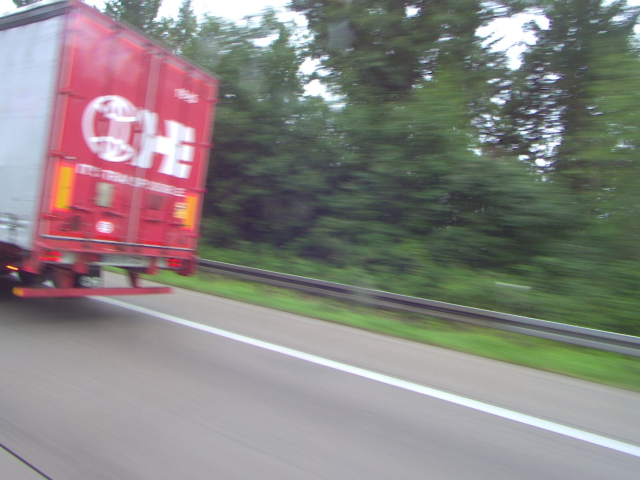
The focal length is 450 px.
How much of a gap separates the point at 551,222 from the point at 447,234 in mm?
3090

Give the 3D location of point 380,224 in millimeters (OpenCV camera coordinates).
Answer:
(2153, -528, 15975)

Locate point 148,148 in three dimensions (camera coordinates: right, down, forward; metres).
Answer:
(-2.13, -1.09, 5.51)

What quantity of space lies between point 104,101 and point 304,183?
11011 millimetres

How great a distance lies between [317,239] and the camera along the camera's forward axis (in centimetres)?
1592

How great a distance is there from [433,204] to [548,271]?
3.89 m

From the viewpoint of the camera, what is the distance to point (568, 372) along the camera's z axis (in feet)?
24.3

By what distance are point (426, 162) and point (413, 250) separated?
9.52 feet

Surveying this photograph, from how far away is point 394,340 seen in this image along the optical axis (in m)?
8.27

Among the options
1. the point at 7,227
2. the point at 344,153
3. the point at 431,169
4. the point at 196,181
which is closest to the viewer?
the point at 7,227

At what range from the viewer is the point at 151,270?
5957 mm

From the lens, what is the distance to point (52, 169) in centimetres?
479

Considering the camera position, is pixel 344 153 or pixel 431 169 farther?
pixel 344 153

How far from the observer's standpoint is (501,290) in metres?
11.9

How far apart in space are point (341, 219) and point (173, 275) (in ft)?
35.6

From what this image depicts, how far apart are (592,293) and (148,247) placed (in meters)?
10.4

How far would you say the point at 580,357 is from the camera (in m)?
9.21

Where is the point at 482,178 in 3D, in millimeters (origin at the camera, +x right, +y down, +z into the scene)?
(4914, -1789, 13746)

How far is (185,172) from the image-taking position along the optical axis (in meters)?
6.13

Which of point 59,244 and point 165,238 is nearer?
point 59,244

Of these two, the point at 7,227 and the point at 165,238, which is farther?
the point at 165,238

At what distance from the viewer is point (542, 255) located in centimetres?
1511

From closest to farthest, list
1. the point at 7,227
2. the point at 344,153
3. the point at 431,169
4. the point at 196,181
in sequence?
the point at 7,227, the point at 196,181, the point at 431,169, the point at 344,153
